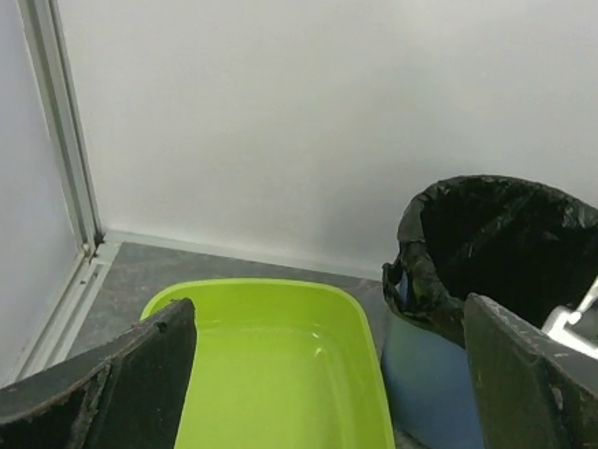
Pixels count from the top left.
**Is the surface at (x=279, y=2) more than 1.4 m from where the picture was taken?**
No

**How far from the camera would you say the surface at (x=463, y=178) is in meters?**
~0.584 m

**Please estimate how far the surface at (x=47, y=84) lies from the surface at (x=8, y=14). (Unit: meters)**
~0.096 m

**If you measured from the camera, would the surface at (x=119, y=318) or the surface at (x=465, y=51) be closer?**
The surface at (x=465, y=51)

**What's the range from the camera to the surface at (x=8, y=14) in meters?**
~0.599 m

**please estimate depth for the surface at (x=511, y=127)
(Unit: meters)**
~0.675 m

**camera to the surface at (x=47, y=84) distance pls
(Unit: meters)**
~0.678 m

